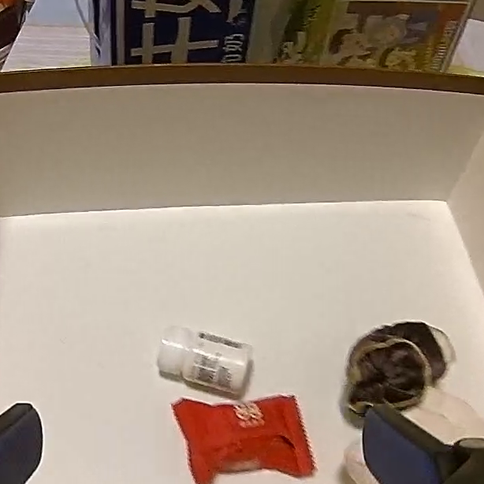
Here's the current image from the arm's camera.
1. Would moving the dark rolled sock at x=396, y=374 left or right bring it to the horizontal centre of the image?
left
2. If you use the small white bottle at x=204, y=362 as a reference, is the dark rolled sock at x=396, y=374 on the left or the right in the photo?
right
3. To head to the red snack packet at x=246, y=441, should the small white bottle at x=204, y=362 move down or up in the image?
down
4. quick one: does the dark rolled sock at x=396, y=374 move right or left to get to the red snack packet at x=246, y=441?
left
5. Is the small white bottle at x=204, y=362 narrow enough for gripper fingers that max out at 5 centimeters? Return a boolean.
true
